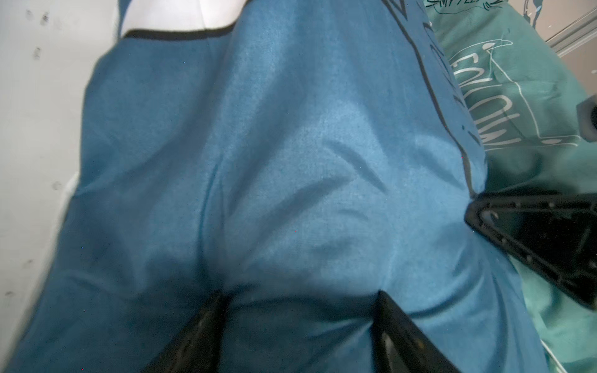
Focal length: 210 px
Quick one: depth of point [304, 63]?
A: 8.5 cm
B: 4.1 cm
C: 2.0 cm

A

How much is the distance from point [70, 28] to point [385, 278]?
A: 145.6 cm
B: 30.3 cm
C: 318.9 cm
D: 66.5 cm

B

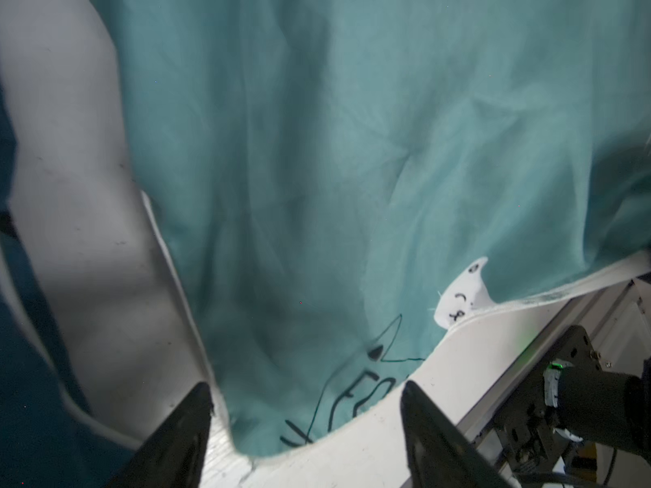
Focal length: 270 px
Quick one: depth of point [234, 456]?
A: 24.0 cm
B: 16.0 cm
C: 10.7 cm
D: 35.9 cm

B

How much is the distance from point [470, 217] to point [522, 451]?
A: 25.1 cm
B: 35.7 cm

A

